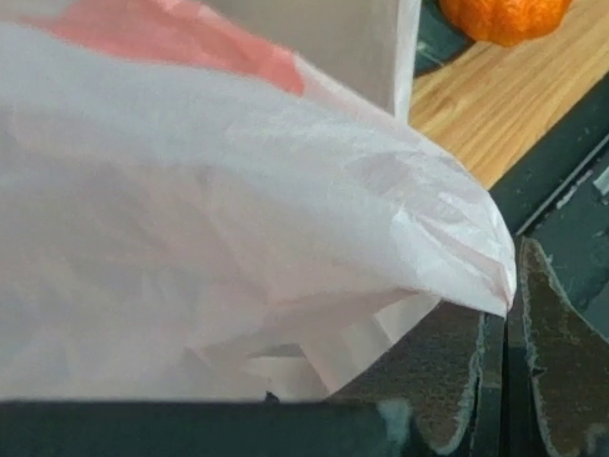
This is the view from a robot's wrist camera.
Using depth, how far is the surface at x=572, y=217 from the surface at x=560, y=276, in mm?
41 mm

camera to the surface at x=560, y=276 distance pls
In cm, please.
49.8 cm

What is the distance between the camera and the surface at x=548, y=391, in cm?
8.1 cm

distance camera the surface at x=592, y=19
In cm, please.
54.2 cm

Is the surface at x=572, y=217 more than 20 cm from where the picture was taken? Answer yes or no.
yes

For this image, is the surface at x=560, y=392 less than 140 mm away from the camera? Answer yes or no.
yes

